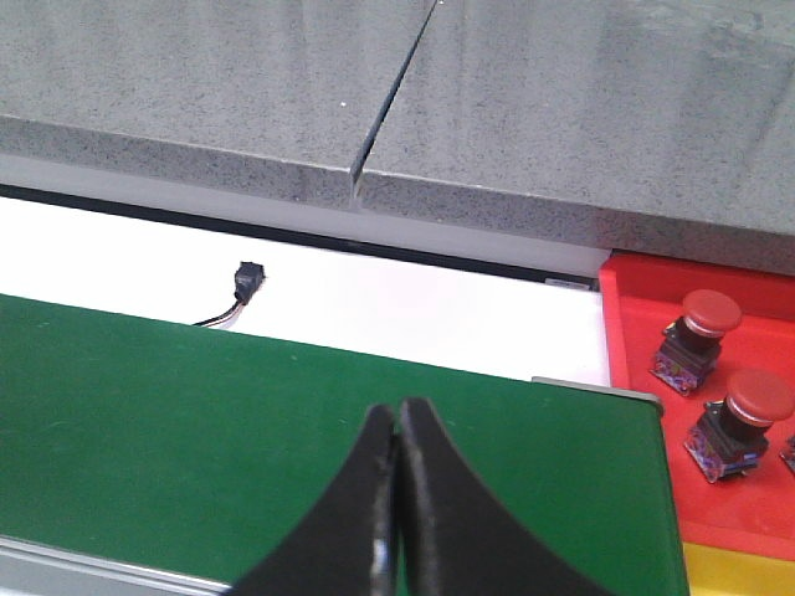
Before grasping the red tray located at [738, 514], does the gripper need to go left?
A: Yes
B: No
B
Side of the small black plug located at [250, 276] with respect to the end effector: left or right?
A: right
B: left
B
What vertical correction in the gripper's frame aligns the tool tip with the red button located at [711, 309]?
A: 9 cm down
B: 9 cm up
A
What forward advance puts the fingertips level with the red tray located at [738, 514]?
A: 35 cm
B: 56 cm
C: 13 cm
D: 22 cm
D
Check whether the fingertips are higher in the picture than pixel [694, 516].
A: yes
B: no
A
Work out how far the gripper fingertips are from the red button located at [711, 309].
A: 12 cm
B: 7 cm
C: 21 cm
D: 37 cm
D
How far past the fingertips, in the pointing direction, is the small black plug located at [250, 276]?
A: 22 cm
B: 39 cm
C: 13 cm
B
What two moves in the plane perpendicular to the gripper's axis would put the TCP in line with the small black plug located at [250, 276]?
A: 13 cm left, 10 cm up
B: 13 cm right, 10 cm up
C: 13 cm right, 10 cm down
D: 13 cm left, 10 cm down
D
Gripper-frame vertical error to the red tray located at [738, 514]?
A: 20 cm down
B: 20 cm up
A
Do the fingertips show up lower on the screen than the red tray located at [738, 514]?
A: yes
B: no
B
